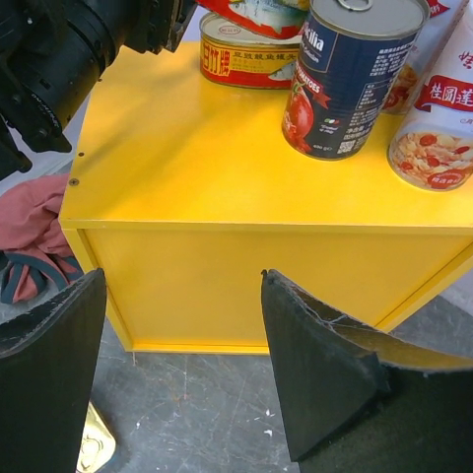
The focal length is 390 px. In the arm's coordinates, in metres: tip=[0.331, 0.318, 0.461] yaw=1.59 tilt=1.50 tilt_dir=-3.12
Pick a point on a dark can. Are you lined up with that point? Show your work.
Dark can: at (355, 74)
Going straight down, the gripper lands at: (188, 442)
Offset right in the picture ≈ 0.112 m
Offset up in the picture ≈ 0.160 m
Picture right, in the arm's axes = (cos(yaw), sin(yaw)) = (cos(1.59), sin(1.59)) = (-0.019, 1.000)
Picture up, in the arm's axes = (-sin(yaw), cos(yaw)) = (-1.000, -0.019)
Move = offset right × picture right + offset up × picture up = 0.112 × (-0.019, 1.000) + 0.160 × (-1.000, -0.019) = (-0.162, 0.109) m
New position = tip + move = (0.331, 0.318) + (-0.162, 0.109) = (0.169, 0.427) m
Length of the move = √((-0.162)² + 0.109²) = 0.195 m
Lined up (within 0.02 m)? 0.195 ≥ 0.02, so no
